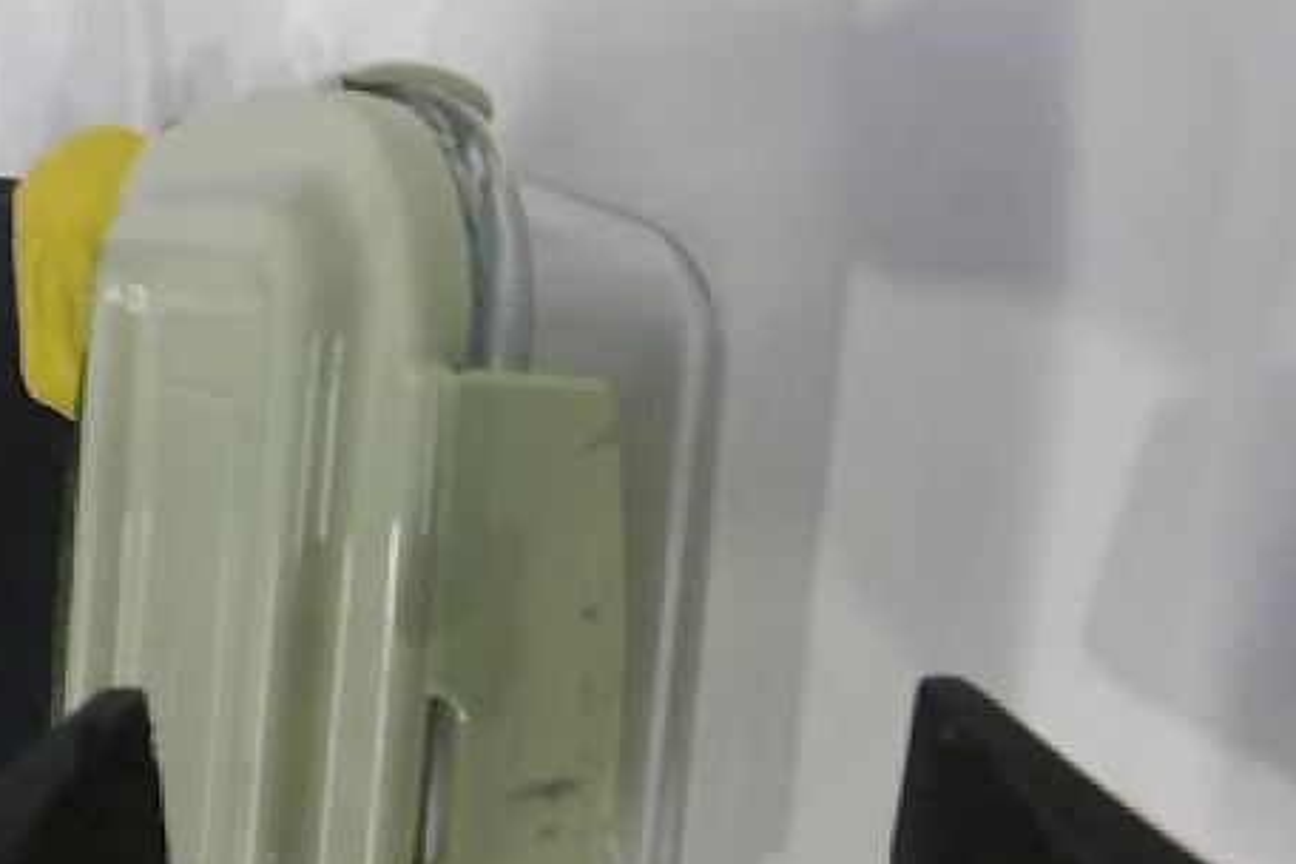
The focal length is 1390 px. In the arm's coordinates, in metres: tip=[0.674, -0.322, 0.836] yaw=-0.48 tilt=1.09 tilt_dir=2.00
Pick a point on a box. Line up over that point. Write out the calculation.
Box: pixel (356, 677)
Spot straight below the gripper: (958, 754)
Error right in the image ≈ -0.028 m
Error up in the image ≈ 0.009 m
Image right, in the arm's axes = (cos(yaw), sin(yaw)) = (cos(-0.48), sin(-0.48)) = (0.887, -0.462)
Image up, in the arm's axes = (-sin(yaw), cos(yaw)) = (0.462, 0.887)
Move = error right × image right + error up × image up = -0.028 × (0.887, -0.462) + 0.009 × (0.462, 0.887) = (-0.021, 0.021) m
New position = tip + move = (0.674, -0.322) + (-0.021, 0.021) = (0.653, -0.301) m
Length of the move = √((-0.021)² + 0.021²) = 0.030 m
Already lined up (within 0.02 m)? 0.030 ≥ 0.02, so no
